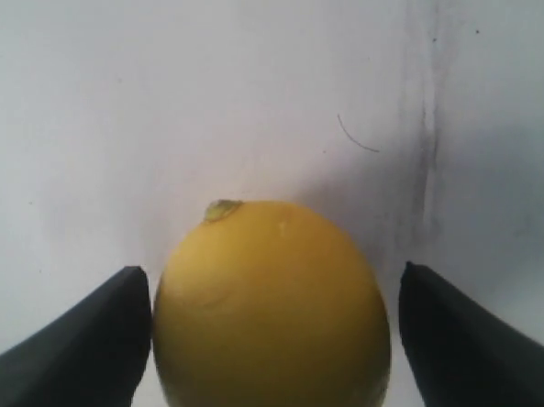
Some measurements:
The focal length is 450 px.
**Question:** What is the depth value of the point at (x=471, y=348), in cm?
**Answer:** 8.4 centimeters.

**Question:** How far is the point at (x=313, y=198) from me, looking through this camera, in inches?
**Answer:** 5.5 inches.

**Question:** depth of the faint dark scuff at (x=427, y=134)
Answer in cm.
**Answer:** 14.0 centimeters.

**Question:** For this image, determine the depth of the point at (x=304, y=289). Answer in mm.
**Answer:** 96 millimeters.

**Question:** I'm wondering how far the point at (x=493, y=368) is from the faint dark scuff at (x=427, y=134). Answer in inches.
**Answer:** 3.2 inches.

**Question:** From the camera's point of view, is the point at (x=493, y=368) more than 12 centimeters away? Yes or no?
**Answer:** No.

